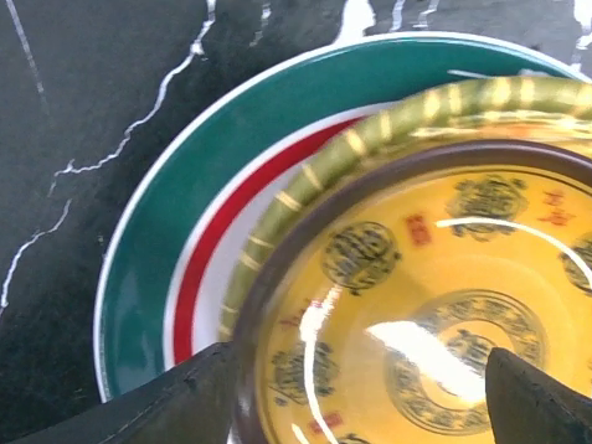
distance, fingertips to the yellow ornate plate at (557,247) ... 70 mm
